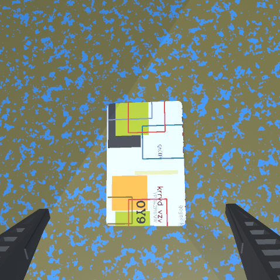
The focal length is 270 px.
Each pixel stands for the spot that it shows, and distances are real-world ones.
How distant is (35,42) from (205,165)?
0.158 meters

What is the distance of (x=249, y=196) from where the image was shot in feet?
0.583

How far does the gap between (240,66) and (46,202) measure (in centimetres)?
16.8

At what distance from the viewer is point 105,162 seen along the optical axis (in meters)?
0.194

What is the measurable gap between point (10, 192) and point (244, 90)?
0.181m

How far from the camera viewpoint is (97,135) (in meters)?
0.197

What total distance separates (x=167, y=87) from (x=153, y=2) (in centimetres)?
6.8

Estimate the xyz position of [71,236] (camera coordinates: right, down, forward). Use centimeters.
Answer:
(-4.7, 6.6, 18.9)

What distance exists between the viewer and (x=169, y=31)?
20.2 centimetres

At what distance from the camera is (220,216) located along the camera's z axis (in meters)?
0.178

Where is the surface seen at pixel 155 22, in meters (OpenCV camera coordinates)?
(0.012, -0.088, 0.204)

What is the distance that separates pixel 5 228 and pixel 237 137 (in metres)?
0.174

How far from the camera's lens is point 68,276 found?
0.186 meters

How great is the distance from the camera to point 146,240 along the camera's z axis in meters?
0.182

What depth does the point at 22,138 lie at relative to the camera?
0.204 metres

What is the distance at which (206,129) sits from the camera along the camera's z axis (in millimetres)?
188

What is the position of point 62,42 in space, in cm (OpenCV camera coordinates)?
(-5.9, -7.4, 21.1)
